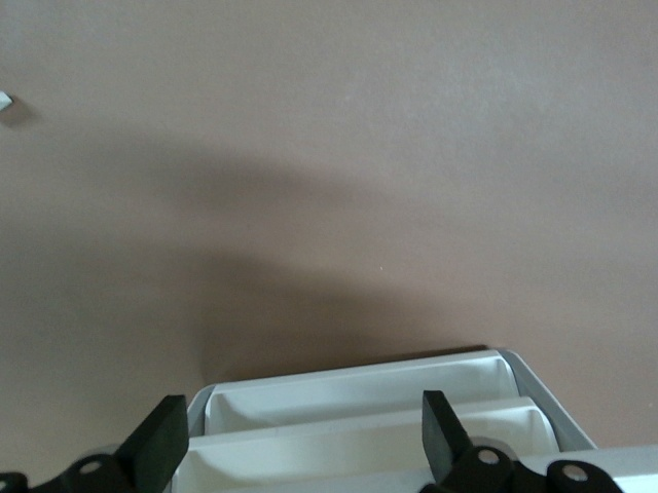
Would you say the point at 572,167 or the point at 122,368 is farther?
the point at 122,368

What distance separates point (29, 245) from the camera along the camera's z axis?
0.324 meters

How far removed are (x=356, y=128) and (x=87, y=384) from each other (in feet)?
1.085

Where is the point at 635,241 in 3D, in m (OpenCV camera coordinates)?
(0.250, -0.007, 0.325)

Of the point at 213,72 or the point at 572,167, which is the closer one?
the point at 213,72

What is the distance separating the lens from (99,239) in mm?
323

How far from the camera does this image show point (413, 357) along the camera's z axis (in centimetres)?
35.4

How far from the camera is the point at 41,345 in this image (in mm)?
352

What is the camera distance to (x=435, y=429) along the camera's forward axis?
0.423ft

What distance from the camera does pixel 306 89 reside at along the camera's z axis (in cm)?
29.0

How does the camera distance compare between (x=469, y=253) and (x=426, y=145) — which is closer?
(x=426, y=145)

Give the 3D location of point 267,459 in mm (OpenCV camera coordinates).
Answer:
(-45, 146, 277)

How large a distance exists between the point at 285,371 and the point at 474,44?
0.304 metres

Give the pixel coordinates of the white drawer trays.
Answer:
[361,415]

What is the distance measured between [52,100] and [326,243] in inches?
9.05

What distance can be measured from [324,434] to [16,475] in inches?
7.72

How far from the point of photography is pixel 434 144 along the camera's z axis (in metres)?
0.302

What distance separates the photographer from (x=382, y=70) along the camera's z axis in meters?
0.286
